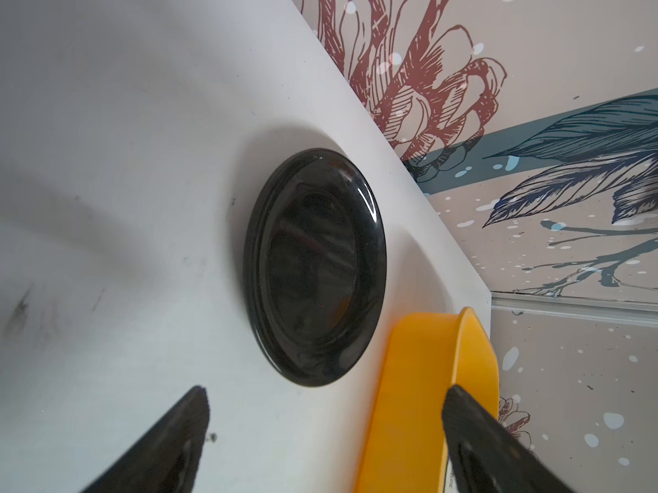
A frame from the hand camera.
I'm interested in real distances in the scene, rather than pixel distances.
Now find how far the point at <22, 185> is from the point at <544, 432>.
95.6 cm
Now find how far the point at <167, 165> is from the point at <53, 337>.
7.6 cm
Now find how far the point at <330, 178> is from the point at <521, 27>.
17.4 cm
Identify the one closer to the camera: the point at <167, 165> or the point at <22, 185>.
The point at <22, 185>
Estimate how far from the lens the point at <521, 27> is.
20.2 cm
